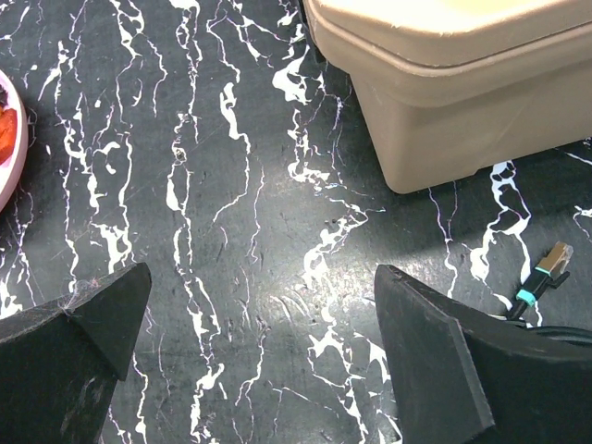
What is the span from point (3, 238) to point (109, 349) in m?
0.29

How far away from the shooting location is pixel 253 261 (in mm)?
287

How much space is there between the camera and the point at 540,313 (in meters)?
0.25

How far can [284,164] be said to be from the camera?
0.30 m

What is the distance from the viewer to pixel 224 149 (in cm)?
31.5

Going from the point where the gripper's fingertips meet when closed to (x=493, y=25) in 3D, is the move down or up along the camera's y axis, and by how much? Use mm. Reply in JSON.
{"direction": "up", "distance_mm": 67}

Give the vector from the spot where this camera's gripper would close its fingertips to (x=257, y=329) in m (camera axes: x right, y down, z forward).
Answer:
(-0.012, 0.055, 0.124)

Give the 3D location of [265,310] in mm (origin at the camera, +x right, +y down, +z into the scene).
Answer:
(-21, 61, 276)

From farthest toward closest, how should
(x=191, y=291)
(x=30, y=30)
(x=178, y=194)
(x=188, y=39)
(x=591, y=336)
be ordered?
(x=30, y=30)
(x=188, y=39)
(x=178, y=194)
(x=191, y=291)
(x=591, y=336)

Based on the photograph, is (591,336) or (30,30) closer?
(591,336)

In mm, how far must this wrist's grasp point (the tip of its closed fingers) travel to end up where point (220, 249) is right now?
150

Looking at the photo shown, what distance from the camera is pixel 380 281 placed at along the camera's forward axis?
0.464ft

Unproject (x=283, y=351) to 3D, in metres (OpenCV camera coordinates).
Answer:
(-0.009, 0.086, 0.266)

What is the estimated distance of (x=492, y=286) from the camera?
257 mm

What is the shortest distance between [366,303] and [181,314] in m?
0.13

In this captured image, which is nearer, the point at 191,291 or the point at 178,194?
the point at 191,291

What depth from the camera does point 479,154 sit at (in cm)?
23.4

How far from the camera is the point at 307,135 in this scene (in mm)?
306

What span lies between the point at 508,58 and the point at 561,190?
193 mm

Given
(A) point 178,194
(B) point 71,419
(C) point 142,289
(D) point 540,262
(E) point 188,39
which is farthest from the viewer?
(E) point 188,39

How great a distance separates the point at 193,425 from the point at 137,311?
0.543 feet

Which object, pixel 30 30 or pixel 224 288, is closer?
pixel 224 288

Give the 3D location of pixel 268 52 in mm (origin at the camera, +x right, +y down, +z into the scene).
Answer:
(-23, -141, 333)

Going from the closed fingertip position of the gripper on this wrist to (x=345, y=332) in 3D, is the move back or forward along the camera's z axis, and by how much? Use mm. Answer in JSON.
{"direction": "forward", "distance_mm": 115}

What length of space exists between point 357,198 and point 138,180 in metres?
0.18

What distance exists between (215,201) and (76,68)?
20.1cm

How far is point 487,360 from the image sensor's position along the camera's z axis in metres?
0.07
